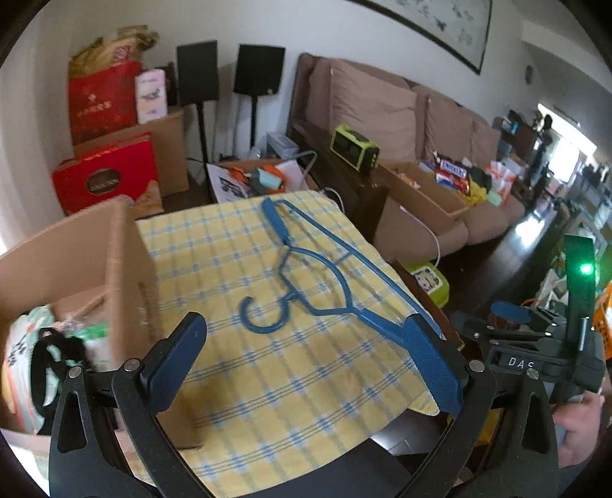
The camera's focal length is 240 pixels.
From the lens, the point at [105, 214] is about 8 in away.
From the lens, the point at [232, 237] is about 14 in away.
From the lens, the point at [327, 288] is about 12 in away.
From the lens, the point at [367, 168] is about 24 in away.
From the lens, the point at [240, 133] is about 40 in away.
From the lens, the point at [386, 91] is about 35 in away.
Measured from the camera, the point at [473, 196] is 36 in away.
